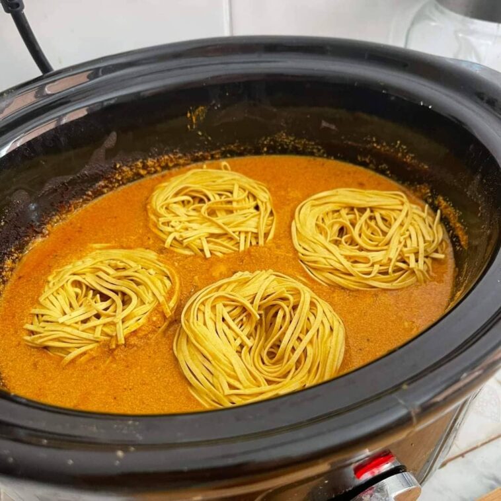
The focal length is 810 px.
From the image, the width of the yellow noodle @ (257,339) is estimated at 8 cm.
Between the red indicator light @ (373,466) and the yellow noodle @ (257,339), the distance is 11 cm.
